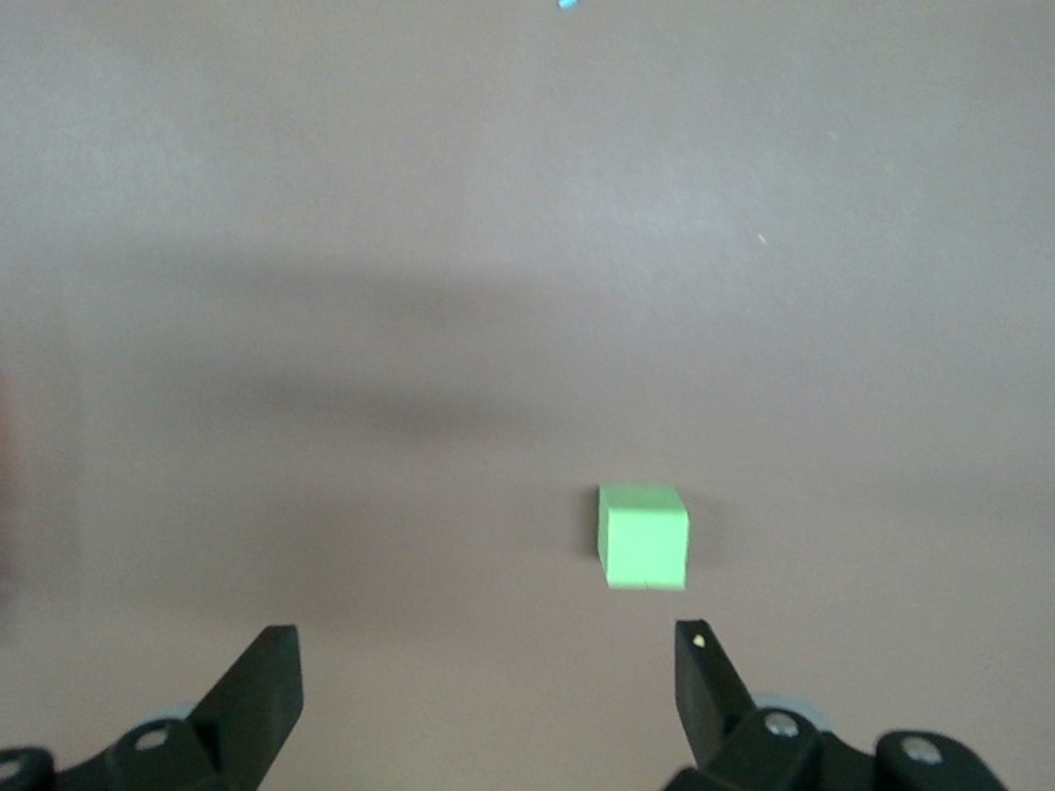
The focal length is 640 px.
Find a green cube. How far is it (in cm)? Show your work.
Position in the image: (643, 531)
Endpoints: (643, 486), (643, 587)
Span in pixels = 587 - 486 = 101 px
Actual span ~ 7.9 cm
Distance = focal length * actual span / span in pixels = 640 * 7.9 / 101 = 50.1 cm
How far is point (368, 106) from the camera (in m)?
0.465
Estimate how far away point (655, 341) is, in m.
0.498
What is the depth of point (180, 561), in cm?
55.4
